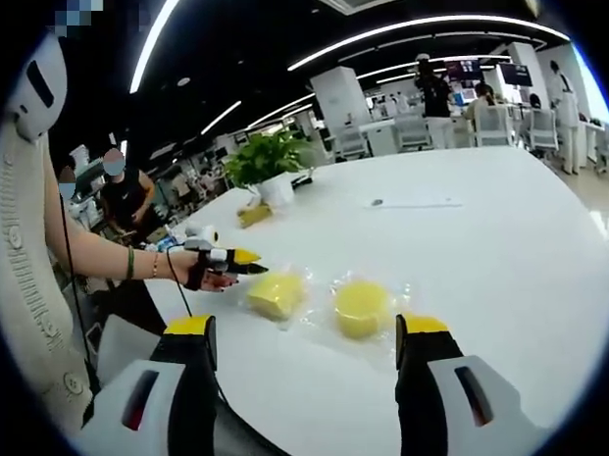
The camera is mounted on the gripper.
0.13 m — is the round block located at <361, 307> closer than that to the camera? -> nope
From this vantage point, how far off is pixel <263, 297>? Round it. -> 0.34 m
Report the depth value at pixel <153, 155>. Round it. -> 4.26 m
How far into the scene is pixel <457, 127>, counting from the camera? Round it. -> 1.97 m
